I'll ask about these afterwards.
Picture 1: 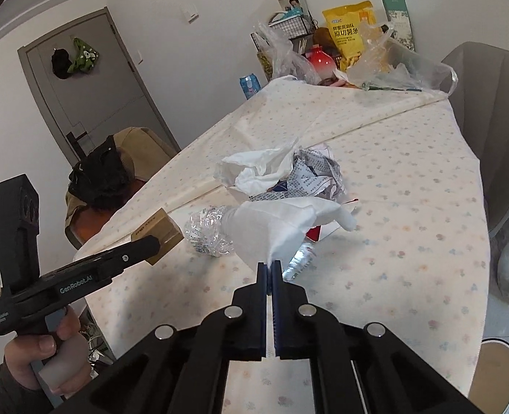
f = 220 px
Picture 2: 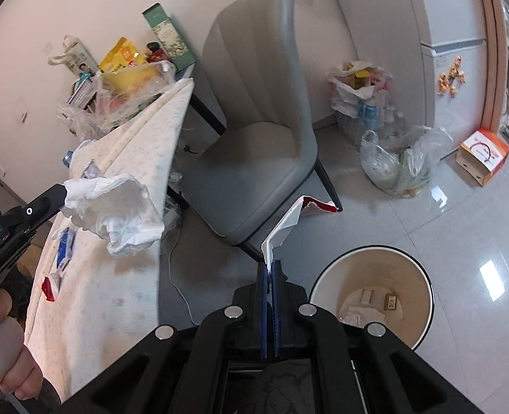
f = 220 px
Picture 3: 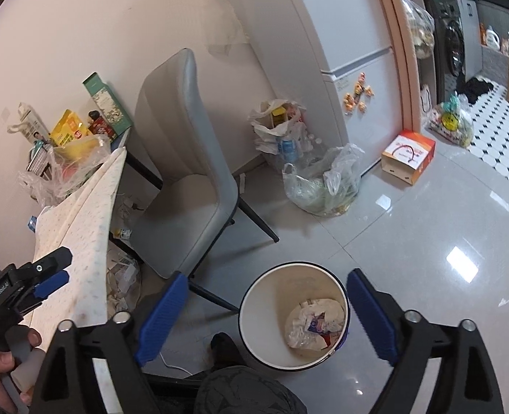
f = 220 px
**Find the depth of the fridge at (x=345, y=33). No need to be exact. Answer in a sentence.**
The depth at the fridge at (x=345, y=33) is 582 millimetres.

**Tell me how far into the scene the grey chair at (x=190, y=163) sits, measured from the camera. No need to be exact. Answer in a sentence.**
The picture puts the grey chair at (x=190, y=163) at a depth of 873 millimetres.

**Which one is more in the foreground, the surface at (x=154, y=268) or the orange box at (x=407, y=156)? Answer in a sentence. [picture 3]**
Looking at the surface at (x=154, y=268) and the orange box at (x=407, y=156), the camera sits closer to the surface at (x=154, y=268).

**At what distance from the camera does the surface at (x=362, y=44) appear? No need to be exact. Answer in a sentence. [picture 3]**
Looking through the camera, the surface at (x=362, y=44) is about 626 millimetres away.

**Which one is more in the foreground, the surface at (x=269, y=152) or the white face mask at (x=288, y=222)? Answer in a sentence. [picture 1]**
Comparing how far the surface at (x=269, y=152) and the white face mask at (x=288, y=222) are from the camera, the nearer is the white face mask at (x=288, y=222).

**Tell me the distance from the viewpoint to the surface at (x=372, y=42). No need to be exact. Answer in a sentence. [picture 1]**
The z-distance from the camera to the surface at (x=372, y=42) is 300 millimetres.

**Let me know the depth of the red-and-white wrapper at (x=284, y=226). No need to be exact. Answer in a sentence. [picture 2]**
In camera coordinates, the red-and-white wrapper at (x=284, y=226) has a depth of 138 millimetres.

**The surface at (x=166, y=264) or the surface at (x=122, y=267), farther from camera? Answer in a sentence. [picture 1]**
Seen from the camera, of the surface at (x=166, y=264) and the surface at (x=122, y=267) the further one is the surface at (x=166, y=264).

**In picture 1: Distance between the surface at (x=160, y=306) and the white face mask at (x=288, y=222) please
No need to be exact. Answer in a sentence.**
The estimated distance from the white face mask at (x=288, y=222) to the surface at (x=160, y=306) is 201 millimetres.

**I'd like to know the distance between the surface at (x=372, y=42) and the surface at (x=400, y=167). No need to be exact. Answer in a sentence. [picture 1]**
From the surface at (x=372, y=42) to the surface at (x=400, y=167) it is 274 millimetres.

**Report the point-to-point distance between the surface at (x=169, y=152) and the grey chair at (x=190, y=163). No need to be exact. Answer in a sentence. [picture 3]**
The surface at (x=169, y=152) and the grey chair at (x=190, y=163) are 103 millimetres apart.

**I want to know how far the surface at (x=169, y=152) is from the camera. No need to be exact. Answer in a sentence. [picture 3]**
The range from the camera to the surface at (x=169, y=152) is 861 millimetres.

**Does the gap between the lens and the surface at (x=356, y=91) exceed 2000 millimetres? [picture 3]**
No.

